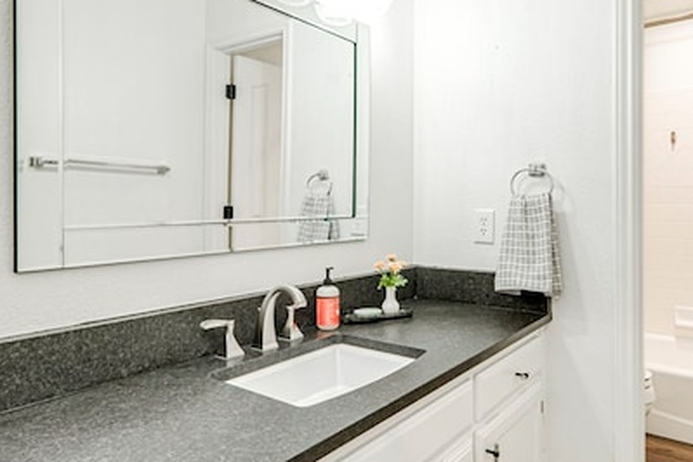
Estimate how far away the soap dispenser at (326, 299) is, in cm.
158.9
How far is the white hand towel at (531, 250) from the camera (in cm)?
175.8
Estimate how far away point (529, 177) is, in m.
1.83
